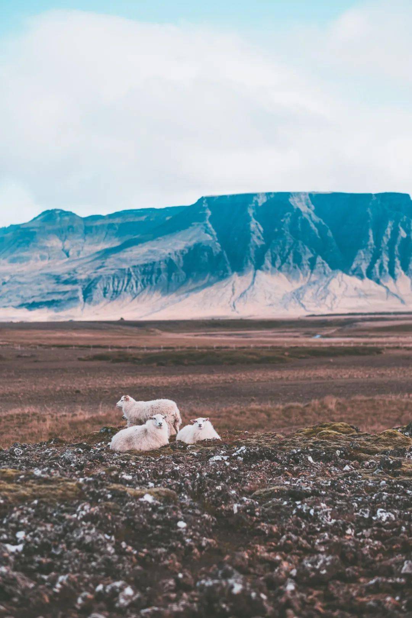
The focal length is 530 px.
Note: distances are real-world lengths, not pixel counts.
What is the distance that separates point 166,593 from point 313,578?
1597 millimetres

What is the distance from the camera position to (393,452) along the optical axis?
35.7 ft

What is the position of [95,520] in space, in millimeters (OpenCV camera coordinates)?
(-1321, 2526, 6305)

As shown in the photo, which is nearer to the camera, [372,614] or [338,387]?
[372,614]

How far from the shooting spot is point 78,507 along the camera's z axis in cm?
652

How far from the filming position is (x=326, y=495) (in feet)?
25.4

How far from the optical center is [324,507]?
713 centimetres

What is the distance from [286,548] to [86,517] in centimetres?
244

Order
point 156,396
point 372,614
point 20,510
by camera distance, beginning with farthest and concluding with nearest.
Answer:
point 156,396, point 20,510, point 372,614

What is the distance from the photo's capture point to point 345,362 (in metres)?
57.4

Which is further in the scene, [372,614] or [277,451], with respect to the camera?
[277,451]

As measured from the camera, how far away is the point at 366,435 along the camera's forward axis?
13.3 m

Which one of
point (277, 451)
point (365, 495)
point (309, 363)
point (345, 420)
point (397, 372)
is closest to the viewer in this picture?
point (365, 495)

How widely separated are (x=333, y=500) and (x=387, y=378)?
37655 mm

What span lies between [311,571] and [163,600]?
169 centimetres

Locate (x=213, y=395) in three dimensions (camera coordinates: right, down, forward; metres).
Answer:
(0.47, 5.74, 35.16)

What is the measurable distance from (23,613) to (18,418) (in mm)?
21695

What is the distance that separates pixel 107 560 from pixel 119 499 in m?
1.29

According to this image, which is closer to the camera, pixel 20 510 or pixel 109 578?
pixel 109 578

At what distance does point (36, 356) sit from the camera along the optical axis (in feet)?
216

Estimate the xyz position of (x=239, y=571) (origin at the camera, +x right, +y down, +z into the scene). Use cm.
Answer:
(37, 285, 572)

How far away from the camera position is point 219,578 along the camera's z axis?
535 centimetres

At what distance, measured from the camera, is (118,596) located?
198 inches
